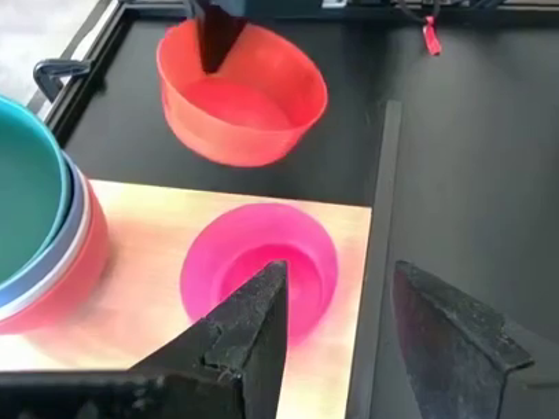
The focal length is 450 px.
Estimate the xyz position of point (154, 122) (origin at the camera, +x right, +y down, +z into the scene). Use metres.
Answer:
(-0.154, -0.107, 0.556)

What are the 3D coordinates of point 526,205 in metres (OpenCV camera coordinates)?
(0.238, -0.004, 0.416)

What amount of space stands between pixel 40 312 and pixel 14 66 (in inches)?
96.25

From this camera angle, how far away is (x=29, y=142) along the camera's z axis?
0.347 metres

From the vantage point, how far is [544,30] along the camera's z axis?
1.738 feet

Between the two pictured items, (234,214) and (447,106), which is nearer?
(234,214)

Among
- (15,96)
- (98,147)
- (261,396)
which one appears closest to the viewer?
(261,396)

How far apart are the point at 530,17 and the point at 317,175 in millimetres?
351

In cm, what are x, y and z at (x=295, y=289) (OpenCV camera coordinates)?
(1.4, 6.3, 35.7)

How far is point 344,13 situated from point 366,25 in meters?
0.037

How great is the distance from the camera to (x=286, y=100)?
0.341 metres

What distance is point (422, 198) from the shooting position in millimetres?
440

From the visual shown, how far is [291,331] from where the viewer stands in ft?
1.121

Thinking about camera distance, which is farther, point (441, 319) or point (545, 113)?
point (545, 113)

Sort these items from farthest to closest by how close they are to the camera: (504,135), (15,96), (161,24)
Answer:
1. (15,96)
2. (161,24)
3. (504,135)

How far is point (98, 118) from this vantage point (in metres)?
0.578

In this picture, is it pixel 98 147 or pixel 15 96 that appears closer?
pixel 98 147

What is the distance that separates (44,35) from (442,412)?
112.26 inches

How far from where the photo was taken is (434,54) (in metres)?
0.537

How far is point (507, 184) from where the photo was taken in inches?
16.95

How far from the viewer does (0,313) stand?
306mm

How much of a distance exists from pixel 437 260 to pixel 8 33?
9.312 feet

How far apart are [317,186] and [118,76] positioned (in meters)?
0.338
